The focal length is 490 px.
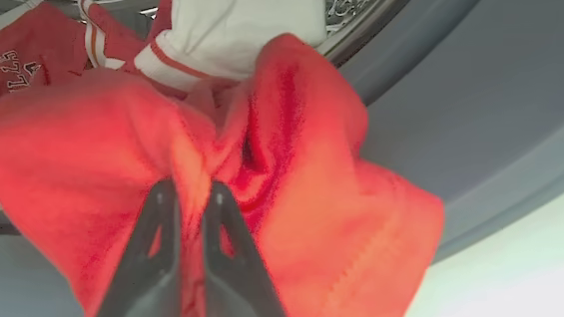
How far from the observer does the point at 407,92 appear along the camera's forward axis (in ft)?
0.46

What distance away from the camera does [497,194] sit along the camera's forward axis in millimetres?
124

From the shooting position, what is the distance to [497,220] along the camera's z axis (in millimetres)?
130

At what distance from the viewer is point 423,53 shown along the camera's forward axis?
0.14 m

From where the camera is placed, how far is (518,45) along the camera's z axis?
4.54 inches

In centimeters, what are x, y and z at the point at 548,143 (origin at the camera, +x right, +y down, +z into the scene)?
(5.4, -0.3, 11.4)

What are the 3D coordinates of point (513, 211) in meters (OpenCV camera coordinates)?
(0.053, 0.012, 0.129)

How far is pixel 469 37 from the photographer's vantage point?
0.411ft

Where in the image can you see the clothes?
(103,157)

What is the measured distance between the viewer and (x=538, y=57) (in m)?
0.11

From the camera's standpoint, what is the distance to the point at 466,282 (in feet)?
0.59
